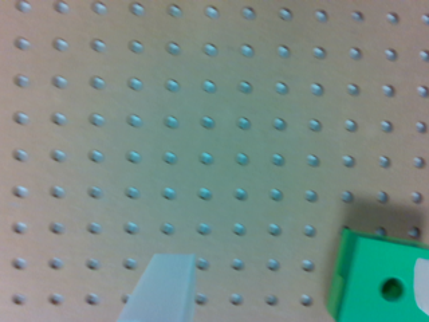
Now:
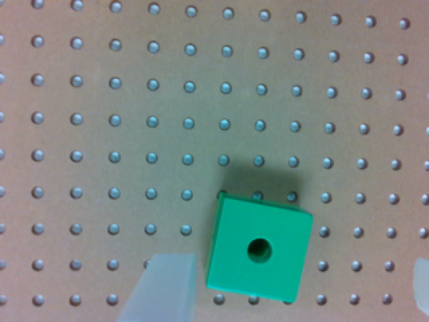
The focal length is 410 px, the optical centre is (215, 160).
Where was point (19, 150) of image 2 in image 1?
[152, 188]
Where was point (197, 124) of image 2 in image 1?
[321, 161]
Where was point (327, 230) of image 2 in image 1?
out of view
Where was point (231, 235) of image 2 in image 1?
[365, 275]
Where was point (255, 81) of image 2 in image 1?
[380, 117]
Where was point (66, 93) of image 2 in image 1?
[196, 133]
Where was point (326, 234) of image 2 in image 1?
out of view
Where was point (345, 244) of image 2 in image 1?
out of view
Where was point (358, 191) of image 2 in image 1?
out of view
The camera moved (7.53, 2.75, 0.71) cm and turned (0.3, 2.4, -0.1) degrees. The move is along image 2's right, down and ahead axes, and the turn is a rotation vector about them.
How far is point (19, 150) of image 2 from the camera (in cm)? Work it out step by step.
Match in image 1: (152, 188)
Lens distortion: small
With the camera's turn undone = (152, 188) rotated by (-0.3, -2.4, 0.1) degrees = (134, 190)
Shift in x = 134 - 19 = 115 px
Pixels from centre = 134 - 215 = -81 px
Depth = (focal length * move right - pixels from centre * move ahead) / shift = (410 * 7.53 - (-81) * 0.71) / 115 = (3087.3 - (-57.51)) / 115 = 3144.81 / 115 = 27.3 cm
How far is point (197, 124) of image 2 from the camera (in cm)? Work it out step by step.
Match in image 1: (321, 161)
Lens distortion: small
With the camera's turn undone = (321, 161) rotated by (-0.3, -2.4, 0.1) degrees = (303, 163)
Shift in x = 303 - 197 = 106 px
Pixels from centre = 303 - 215 = 88 px
Depth = (focal length * move right - pixels from centre * move ahead) / shift = (410 * 7.53 - 88 * 0.71) / 106 = (3087.3 - 62.48) / 106 = 3024.82 / 106 = 28.5 cm
